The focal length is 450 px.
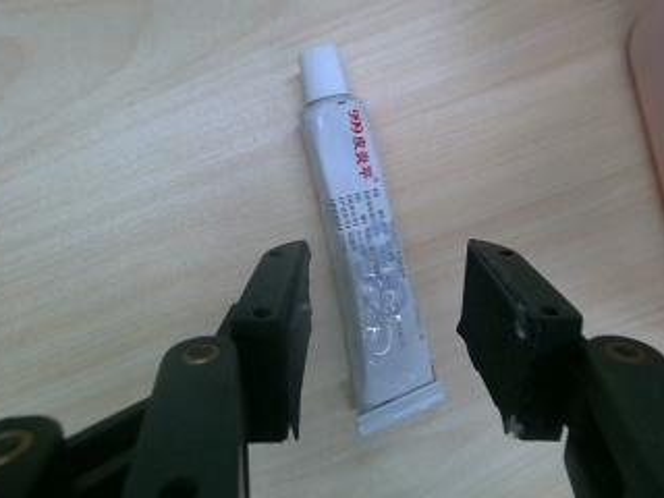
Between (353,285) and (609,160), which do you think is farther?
(609,160)

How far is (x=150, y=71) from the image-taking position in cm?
14.8

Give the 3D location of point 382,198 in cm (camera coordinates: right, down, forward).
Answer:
(1.7, -1.6, 14.6)

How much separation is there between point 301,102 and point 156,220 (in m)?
0.063

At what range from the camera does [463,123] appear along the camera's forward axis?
0.162 meters

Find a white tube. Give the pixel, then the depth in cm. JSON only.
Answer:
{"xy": [366, 260], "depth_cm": 14.6}

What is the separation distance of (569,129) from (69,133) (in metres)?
0.176

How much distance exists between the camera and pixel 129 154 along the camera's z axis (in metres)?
0.150

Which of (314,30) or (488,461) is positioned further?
(488,461)

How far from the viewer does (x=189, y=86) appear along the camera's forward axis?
0.493ft

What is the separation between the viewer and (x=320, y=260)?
16.1cm

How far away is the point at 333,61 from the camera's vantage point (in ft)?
0.458

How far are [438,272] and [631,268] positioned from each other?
0.080m

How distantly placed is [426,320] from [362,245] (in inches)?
1.71

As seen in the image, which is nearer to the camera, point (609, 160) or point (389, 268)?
point (389, 268)

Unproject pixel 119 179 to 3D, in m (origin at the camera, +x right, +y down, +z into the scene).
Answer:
(-0.070, -0.023, 0.151)

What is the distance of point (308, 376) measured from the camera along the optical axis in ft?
0.538

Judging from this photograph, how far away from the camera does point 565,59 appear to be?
16.4 centimetres
